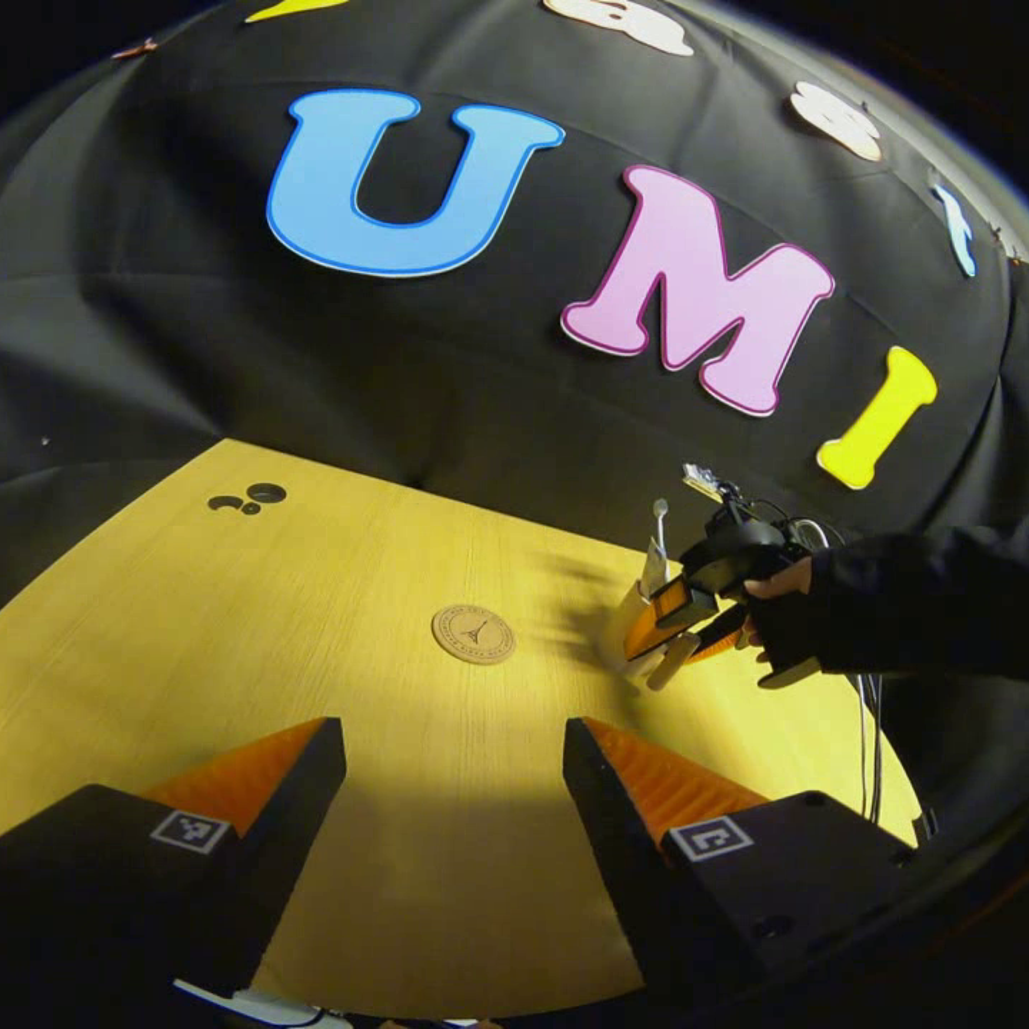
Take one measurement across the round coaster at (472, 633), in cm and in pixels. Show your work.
True size ~ 9.3 cm
Edges: (430, 624), (515, 643)
Size in the image = sqrt((515 - 430)**2 + (643 - 624)**2) = 87 px
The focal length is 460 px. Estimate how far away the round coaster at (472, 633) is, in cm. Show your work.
Distance = focal length * true size / size in the image = 460 * 9.3 / 87 = 49.2 cm
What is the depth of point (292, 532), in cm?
51.8
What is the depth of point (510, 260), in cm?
45.8
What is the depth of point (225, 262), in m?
0.436
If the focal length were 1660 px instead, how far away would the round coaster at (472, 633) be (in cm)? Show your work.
Distance = focal length * true size / size in the image = 1660 * 9.3 / 87 = 177.4 cm
